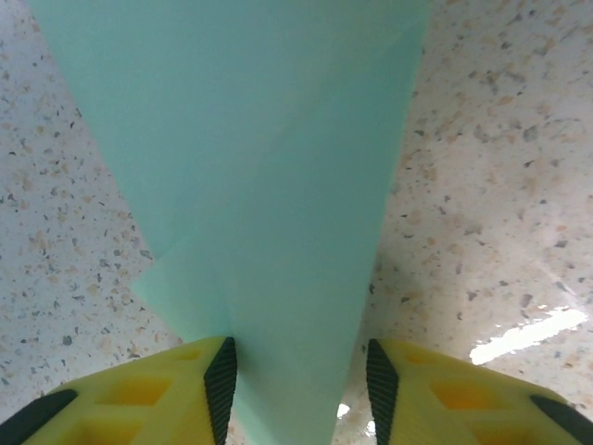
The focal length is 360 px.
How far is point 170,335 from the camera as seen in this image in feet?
0.357

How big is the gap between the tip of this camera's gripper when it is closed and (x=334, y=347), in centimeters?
1.0

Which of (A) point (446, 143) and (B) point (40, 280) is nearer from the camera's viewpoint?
(A) point (446, 143)

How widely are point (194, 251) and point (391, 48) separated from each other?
2.96 inches

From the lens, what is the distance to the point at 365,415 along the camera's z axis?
0.326ft

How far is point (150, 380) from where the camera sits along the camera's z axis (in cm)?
7.0

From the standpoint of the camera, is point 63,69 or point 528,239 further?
point 63,69

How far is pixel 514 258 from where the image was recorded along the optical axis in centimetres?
8.9

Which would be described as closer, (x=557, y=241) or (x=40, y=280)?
(x=557, y=241)

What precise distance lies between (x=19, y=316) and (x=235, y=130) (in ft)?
0.319

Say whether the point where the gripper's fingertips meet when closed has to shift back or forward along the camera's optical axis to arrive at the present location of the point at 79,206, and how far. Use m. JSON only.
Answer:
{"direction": "forward", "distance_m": 0.018}

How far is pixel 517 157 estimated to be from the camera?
86mm

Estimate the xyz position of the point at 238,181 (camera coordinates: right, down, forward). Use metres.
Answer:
(-0.016, -0.011, 0.098)

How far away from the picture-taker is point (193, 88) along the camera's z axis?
0.098 m

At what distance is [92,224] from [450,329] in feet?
0.355

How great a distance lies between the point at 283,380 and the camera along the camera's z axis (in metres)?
0.102

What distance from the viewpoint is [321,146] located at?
0.093m

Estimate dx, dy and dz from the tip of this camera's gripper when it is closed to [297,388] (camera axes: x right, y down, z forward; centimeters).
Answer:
(-0.1, 1.3, 0.8)

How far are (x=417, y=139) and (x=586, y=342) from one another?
0.064 metres

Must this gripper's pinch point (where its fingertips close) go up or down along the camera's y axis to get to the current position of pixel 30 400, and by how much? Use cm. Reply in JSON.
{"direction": "down", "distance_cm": 2.7}

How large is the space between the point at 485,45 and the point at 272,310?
3.37 inches

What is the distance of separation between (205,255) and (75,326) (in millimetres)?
53

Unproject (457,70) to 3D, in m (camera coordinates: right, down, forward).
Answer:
(0.039, -0.037, 0.087)

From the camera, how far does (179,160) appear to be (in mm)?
102

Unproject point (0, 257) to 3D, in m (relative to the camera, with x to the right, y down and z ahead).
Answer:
(-0.098, 0.012, 0.119)
